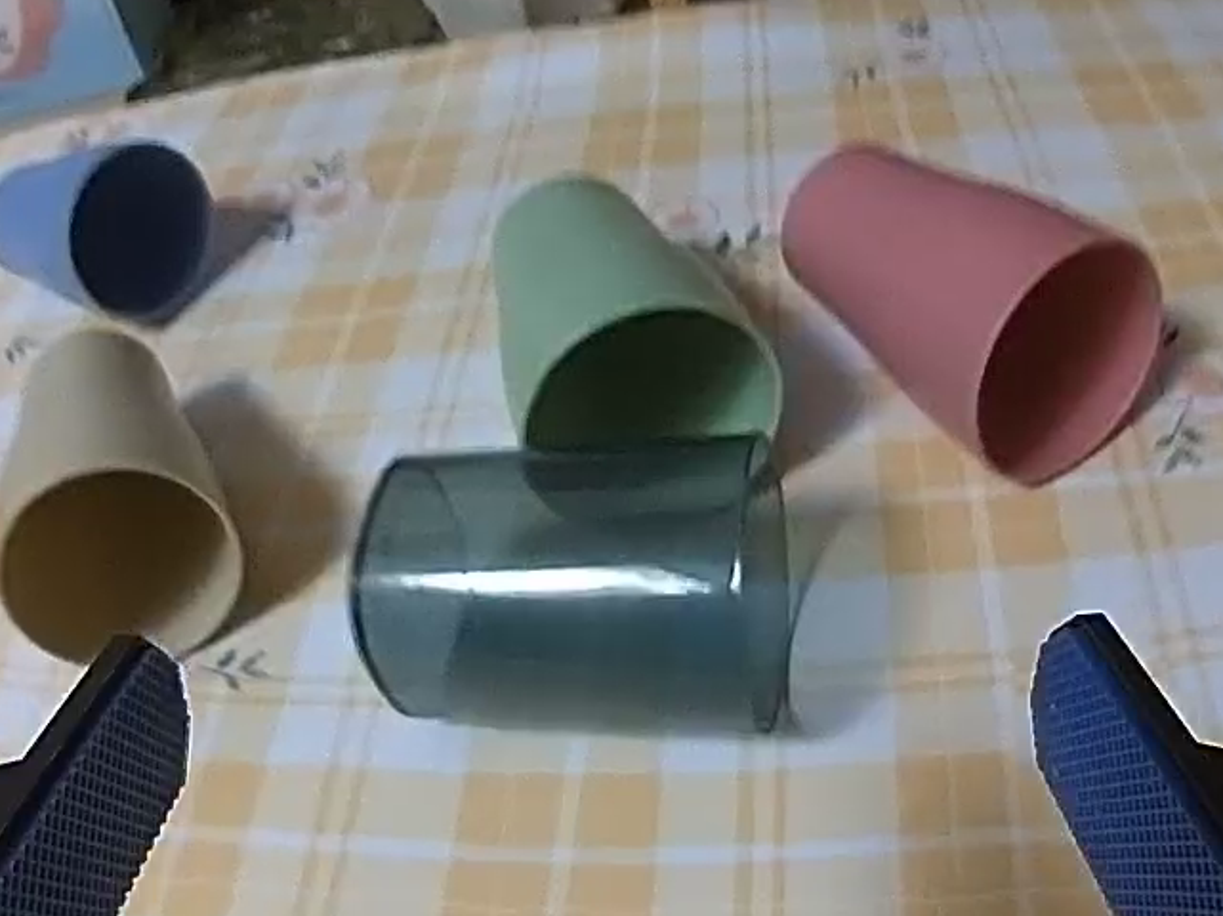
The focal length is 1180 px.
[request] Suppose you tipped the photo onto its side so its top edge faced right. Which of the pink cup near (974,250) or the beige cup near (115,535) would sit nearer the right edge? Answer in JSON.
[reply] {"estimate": "the pink cup"}
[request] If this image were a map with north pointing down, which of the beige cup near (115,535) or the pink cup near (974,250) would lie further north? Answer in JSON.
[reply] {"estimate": "the beige cup"}
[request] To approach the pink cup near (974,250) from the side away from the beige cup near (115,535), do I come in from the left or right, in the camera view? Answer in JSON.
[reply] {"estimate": "right"}
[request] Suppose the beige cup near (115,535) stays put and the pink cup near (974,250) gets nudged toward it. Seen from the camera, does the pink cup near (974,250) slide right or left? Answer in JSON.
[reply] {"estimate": "left"}
